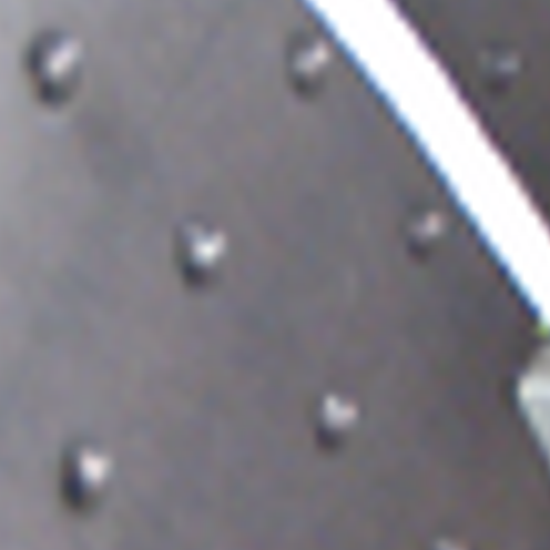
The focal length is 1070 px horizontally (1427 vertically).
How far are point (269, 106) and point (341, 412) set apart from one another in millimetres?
32

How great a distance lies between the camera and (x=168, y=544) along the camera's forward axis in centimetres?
12.5

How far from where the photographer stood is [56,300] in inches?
4.68

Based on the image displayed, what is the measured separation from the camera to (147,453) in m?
0.124

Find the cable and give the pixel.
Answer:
[341, 35]

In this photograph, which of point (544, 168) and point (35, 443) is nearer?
point (35, 443)

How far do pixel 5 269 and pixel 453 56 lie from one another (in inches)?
2.80

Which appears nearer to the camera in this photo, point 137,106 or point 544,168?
point 137,106

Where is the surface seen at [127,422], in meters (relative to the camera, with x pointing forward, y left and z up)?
(0.123, 0.017, -0.013)

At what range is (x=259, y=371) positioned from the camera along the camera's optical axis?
0.133 metres

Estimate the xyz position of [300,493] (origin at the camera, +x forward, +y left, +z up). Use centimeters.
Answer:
(13.6, -0.3, -2.1)

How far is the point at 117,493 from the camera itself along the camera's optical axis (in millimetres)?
122

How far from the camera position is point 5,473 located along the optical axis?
11.5 cm

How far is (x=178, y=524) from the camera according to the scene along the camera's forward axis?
0.413 feet

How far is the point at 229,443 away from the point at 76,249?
2.6 centimetres

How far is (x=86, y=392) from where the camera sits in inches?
4.74

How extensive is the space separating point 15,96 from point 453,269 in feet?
0.216

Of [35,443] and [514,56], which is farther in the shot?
[514,56]
